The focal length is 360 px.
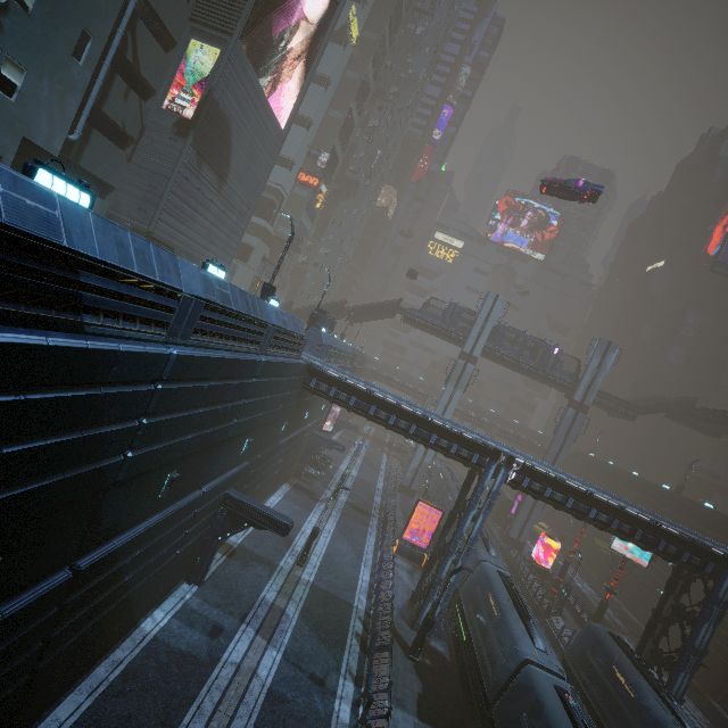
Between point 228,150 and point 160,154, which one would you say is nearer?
point 160,154

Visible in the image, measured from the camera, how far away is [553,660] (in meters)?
26.4

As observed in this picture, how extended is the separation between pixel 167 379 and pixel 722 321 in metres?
92.5

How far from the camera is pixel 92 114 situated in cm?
1884

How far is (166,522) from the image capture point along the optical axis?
12797 millimetres

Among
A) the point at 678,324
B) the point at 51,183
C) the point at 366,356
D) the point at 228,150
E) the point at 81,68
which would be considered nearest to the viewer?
the point at 51,183

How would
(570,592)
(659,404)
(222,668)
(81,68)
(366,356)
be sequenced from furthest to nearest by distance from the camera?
1. (366,356)
2. (659,404)
3. (570,592)
4. (81,68)
5. (222,668)

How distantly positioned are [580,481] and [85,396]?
25632mm

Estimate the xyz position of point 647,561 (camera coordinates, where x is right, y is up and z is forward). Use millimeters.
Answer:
(21356, -14851, 27391)

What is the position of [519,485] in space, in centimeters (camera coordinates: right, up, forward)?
(915, -714, 2145)

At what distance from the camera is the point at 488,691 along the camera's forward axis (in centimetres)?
1650

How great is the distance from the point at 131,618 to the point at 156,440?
30.6 ft

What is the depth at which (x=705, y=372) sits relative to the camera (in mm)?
67500

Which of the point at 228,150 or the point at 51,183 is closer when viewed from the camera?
the point at 51,183

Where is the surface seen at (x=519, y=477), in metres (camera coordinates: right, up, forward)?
(9.07, -6.61, 21.27)

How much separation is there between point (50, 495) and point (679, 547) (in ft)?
94.0

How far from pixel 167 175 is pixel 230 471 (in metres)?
17.1

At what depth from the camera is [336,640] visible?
18.4m

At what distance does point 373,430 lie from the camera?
77188mm

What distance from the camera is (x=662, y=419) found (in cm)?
6944

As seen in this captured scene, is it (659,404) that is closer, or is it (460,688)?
(460,688)

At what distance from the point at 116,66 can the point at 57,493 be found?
2251 centimetres

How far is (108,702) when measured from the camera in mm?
11883
